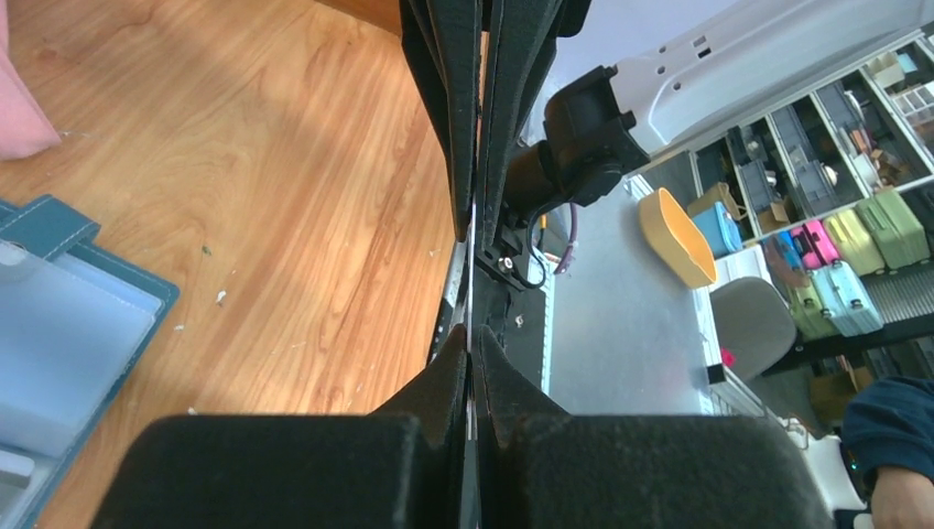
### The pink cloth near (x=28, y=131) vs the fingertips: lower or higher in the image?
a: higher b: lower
a

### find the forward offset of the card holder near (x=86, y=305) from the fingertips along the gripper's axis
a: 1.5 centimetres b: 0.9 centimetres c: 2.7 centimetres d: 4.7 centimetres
c

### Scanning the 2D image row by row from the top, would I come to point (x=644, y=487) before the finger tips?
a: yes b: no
b

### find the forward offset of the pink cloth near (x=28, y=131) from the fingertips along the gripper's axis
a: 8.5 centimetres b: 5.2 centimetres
a

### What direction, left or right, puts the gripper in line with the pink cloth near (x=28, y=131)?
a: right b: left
b

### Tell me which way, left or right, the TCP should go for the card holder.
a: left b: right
a

